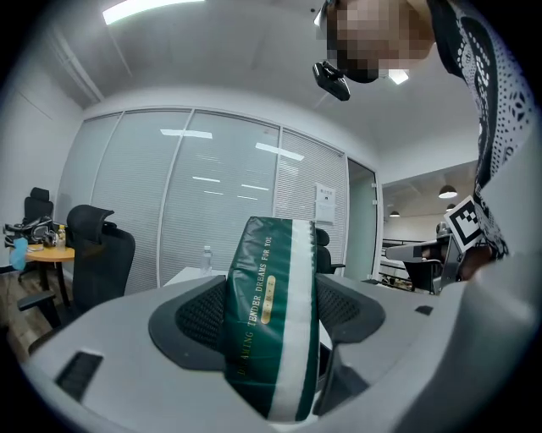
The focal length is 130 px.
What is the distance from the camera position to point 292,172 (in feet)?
4.649

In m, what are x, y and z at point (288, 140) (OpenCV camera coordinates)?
(0.221, -0.928, 1.440)

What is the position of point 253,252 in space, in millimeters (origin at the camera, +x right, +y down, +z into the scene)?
(-13, 30, 100)

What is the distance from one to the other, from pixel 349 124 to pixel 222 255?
290.9 cm

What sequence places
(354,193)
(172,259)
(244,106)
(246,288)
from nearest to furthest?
1. (246,288)
2. (172,259)
3. (244,106)
4. (354,193)

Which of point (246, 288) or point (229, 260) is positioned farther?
point (229, 260)

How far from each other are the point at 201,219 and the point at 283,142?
1258 millimetres

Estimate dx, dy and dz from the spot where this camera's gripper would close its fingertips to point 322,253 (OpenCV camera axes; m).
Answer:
(0.401, 0.244, 0.838)

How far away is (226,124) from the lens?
4.043ft

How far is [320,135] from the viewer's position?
1614mm

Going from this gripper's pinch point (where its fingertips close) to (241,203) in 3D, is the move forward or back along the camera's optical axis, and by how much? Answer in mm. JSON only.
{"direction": "forward", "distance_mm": 1119}

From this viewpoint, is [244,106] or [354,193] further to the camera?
[354,193]

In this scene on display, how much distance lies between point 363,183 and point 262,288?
9.014 ft

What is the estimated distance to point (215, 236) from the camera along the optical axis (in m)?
1.135

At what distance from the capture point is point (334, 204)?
156.2 centimetres

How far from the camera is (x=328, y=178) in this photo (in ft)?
5.150

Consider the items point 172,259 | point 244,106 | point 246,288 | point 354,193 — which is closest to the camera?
point 246,288

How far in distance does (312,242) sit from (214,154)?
55.06 inches

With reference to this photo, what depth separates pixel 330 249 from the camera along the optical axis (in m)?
1.503

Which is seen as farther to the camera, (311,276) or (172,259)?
(172,259)

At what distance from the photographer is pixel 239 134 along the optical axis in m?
1.267

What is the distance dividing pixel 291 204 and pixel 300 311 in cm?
134.6

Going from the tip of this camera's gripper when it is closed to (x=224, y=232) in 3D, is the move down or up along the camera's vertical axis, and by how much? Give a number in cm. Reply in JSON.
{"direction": "down", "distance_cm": 10.2}

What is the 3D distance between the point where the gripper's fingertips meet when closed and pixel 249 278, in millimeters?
35

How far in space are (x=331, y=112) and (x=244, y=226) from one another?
2.369m

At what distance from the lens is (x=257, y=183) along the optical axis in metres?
1.286

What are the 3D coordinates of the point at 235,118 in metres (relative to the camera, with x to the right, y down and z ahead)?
(-0.406, -1.143, 1.267)
